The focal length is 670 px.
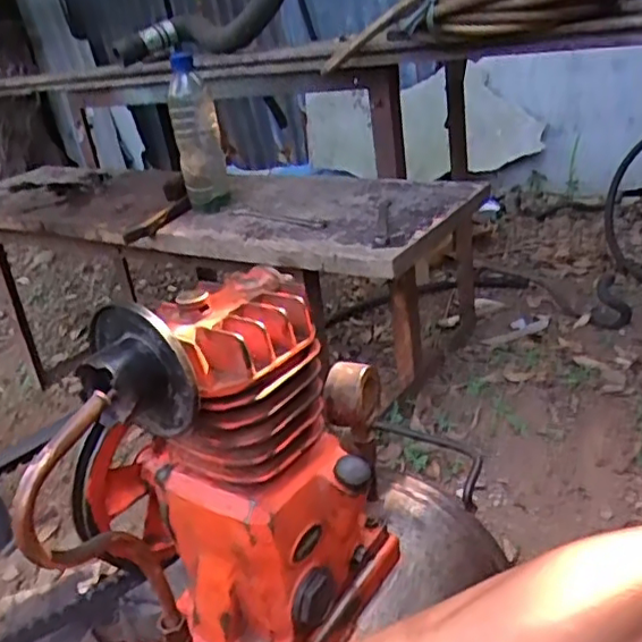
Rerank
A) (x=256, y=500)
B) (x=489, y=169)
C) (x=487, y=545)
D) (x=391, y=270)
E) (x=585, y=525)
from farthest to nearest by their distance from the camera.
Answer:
(x=489, y=169) → (x=585, y=525) → (x=391, y=270) → (x=487, y=545) → (x=256, y=500)

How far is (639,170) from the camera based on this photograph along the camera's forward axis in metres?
1.705

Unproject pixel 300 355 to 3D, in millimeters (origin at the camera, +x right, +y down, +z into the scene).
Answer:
(-12, 20, 396)

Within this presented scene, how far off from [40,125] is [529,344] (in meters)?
1.990

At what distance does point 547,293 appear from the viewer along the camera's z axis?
154.8 cm

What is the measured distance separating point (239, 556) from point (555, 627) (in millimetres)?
192

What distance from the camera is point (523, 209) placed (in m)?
1.867

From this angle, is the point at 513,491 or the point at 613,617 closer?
the point at 613,617

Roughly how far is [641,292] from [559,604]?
1377 millimetres

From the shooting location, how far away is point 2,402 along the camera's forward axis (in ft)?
4.670

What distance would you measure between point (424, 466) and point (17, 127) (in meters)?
1.982

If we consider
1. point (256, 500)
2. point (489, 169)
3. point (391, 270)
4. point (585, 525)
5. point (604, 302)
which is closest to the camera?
point (256, 500)

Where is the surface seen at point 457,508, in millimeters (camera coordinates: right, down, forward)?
(119, 164, 588)

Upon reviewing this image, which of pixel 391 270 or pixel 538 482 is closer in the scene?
pixel 391 270

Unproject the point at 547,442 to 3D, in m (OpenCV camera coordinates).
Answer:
(0.365, 0.197, 1.086)

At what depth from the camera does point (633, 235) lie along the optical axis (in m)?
1.788

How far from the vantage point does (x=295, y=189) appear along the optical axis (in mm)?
1024

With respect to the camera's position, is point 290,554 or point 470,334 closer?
point 290,554

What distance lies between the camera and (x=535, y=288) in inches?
61.76

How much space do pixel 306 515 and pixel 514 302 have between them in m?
1.255

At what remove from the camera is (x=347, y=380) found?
0.522m

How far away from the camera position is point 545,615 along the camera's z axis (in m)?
0.302

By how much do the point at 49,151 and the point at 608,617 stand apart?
8.735ft
